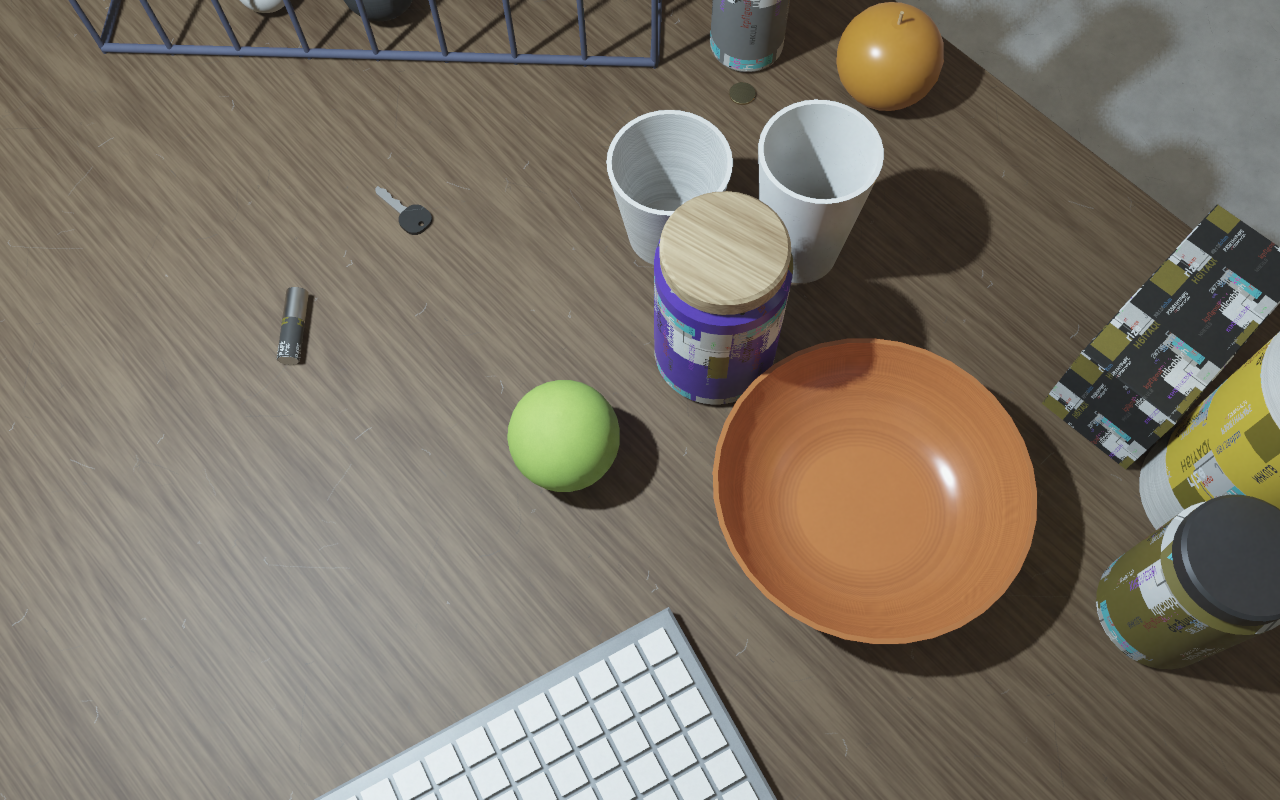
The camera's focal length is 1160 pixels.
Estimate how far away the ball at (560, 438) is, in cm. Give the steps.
Physical span ≈ 6.5 cm
Endpoints: (524, 475), (603, 396)
Span in the image = sqrt((603 - 524)^2 + (475 - 396)^2) = 112 px
Depth = focal length * physical span / span in the image = 1160 * 6.5 / 112 = 67.3 cm
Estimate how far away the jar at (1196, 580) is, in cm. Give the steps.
Physical span ≈ 7.0 cm
Endpoints: (1170, 520), (1226, 648)
Span in the image = sqrt((1226 - 1170)^2 + (648 - 520)^2) = 140 px
Depth = focal length * physical span / span in the image = 1160 * 7.0 / 140 = 58.0 cm
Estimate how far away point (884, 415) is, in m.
0.72
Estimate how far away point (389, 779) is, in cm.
63.2
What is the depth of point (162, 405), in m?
0.74
